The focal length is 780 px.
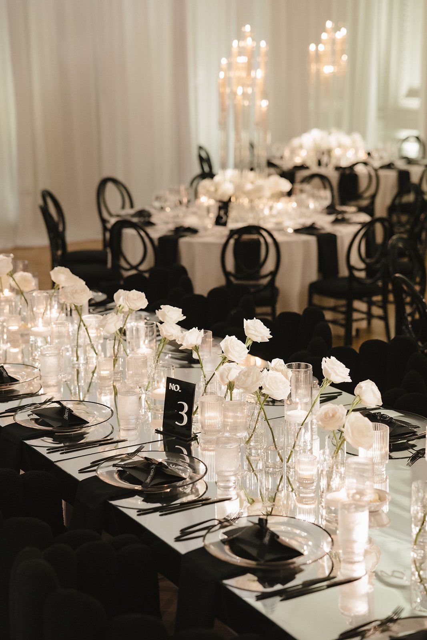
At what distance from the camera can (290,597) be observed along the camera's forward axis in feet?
5.13

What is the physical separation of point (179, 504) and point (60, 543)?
320 millimetres

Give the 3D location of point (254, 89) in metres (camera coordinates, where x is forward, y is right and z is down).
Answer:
(10.19, 0.53, -3.00)

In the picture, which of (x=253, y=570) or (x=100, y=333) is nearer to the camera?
(x=253, y=570)

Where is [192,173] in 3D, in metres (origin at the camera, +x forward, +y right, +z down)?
(12.27, -0.33, -2.31)

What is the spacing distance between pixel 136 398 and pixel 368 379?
119 centimetres

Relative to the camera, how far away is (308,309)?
3738 mm

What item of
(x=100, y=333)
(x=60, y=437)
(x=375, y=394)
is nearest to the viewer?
(x=375, y=394)

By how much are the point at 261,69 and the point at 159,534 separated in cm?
609

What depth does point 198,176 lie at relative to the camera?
1001 centimetres

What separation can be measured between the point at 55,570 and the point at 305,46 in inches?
500

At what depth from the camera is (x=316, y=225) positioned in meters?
6.59

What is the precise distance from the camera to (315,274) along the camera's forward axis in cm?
636

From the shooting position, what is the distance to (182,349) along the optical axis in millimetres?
3408

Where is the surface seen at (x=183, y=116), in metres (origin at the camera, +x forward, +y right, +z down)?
(12.07, -0.47, -3.15)

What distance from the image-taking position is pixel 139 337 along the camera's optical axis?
3.12 metres

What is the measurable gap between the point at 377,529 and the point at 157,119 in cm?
1073

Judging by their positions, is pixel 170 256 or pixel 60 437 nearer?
pixel 60 437

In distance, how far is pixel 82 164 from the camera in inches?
452

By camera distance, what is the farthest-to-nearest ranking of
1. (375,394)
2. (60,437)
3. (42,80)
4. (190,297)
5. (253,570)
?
(42,80) > (190,297) > (60,437) > (375,394) > (253,570)

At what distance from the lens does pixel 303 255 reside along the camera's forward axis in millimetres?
6250

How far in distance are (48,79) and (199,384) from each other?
9.11 m
